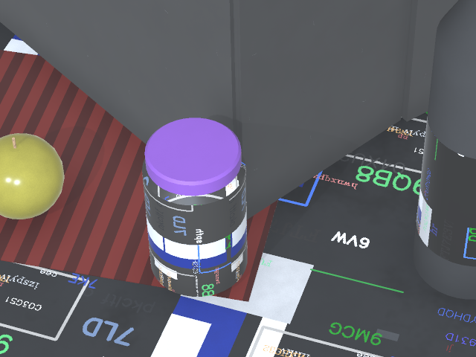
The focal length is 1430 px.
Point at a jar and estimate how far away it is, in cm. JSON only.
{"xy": [195, 207], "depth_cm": 105.7}
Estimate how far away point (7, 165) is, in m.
1.157
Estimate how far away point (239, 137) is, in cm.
112.9
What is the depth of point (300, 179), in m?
1.219
